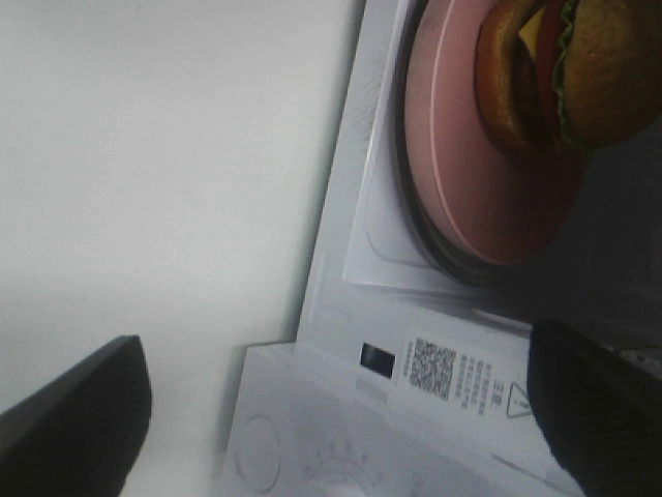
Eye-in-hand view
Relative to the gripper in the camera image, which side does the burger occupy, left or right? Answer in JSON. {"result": "right"}
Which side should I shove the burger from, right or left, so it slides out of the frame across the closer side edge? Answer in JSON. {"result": "left"}
